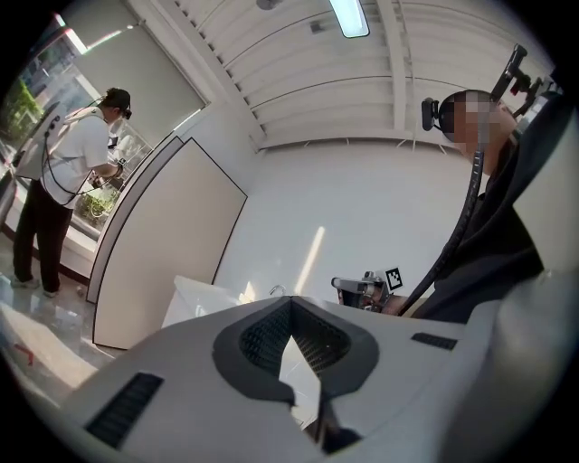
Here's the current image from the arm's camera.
Length of the straight line joining the point at (171,252) and the point at (393,169) in inches?
81.2

Length of the straight line joining the point at (255,119) and the point at (261,154) in inches?
22.1

Length of the straight line joining the point at (406,272) and the point at (314,167) in inches?
52.0

Pick the nearer of the point at (393,169) and the point at (406,272).
point at (406,272)

I want to know how far the point at (171,252) is from the camera. Use inches.
34.9

